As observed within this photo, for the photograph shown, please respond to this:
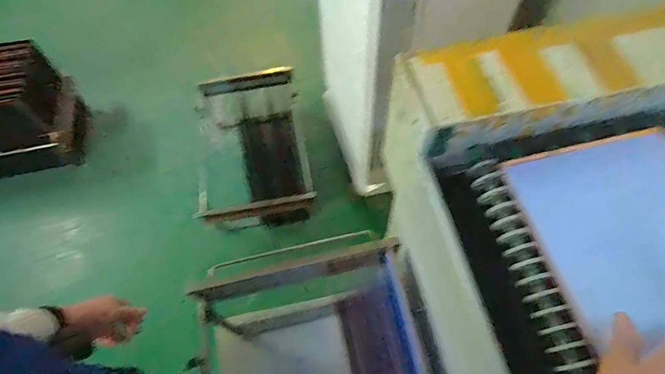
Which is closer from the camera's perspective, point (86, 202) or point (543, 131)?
point (543, 131)

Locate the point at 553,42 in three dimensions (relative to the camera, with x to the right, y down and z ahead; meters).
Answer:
(0.326, -0.213, 0.572)

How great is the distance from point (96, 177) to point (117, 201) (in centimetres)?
19.0

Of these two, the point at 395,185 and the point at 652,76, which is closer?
the point at 652,76

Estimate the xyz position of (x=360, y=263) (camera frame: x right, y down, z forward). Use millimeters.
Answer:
(60, 162, 819)

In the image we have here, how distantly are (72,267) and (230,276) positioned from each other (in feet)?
3.933

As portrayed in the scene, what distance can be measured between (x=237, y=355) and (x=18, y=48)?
1587mm

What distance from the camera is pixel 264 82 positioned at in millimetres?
1814

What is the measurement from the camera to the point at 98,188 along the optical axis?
70.22 inches

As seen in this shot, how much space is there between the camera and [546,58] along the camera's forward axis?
1.833 feet

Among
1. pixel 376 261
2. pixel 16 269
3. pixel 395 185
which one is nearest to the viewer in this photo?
pixel 395 185

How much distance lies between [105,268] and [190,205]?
1.350 ft

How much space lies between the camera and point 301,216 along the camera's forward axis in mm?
1806

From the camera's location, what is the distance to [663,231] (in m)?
0.559

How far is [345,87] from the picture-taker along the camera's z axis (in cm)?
184.7

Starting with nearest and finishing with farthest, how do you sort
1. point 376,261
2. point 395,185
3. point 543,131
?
point 543,131 → point 395,185 → point 376,261

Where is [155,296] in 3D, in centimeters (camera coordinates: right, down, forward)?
(-71.4, 44.2, 156.0)

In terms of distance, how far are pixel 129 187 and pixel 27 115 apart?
1.617 feet

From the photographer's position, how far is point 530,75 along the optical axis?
0.545 meters

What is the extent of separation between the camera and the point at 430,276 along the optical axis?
2.423 ft

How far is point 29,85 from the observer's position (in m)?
1.633

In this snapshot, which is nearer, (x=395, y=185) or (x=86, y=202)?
(x=395, y=185)

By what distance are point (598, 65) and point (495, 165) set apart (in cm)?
20.8
